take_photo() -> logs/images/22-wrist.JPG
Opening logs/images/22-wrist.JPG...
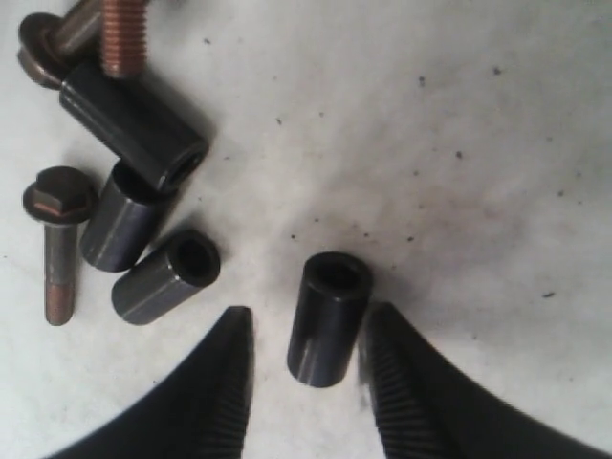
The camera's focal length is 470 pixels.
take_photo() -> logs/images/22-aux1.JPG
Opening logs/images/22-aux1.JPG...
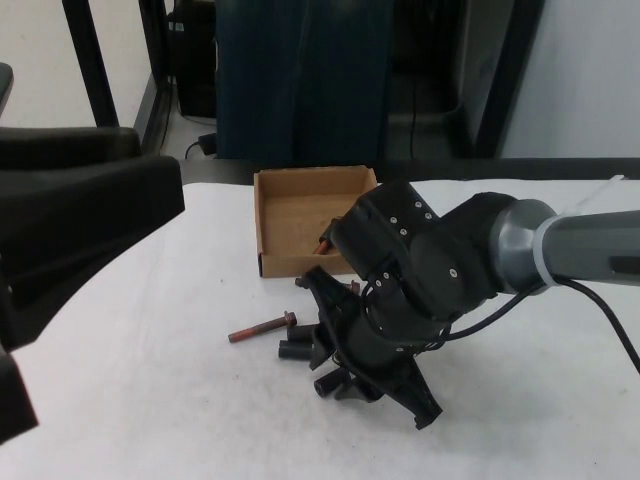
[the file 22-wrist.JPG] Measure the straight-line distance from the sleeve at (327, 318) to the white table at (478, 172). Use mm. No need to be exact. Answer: 49 mm.
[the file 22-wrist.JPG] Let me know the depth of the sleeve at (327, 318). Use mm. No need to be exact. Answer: 115 mm.
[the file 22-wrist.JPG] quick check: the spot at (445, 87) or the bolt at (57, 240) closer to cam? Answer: The spot at (445, 87).
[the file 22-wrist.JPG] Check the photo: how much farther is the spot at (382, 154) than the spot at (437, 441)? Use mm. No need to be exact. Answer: 43 mm.
